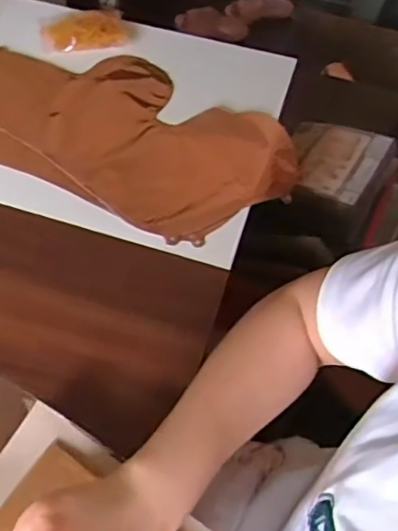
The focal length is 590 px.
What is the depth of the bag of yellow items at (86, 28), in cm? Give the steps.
Edge pixels: (41, 35), (128, 26)
Real size ≈ 11.0 cm
Apparent size = sqrt((128 - 41)^2 + (35 - 26)^2) = 87 px
Depth = focal length * real size / apparent size = 590 * 11.0 / 87 = 74.6 cm
